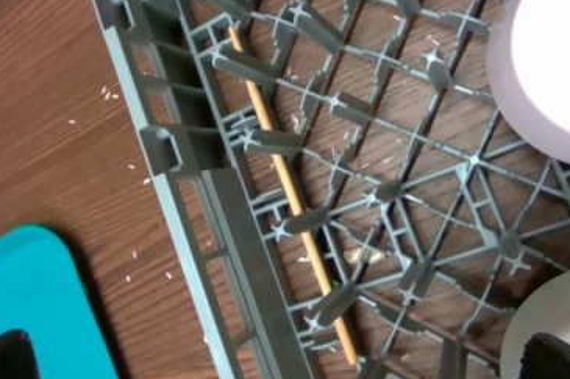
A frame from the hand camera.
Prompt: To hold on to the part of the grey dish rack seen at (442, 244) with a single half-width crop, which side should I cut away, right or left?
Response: Left

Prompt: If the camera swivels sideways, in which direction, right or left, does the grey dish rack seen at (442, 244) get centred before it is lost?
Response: Right

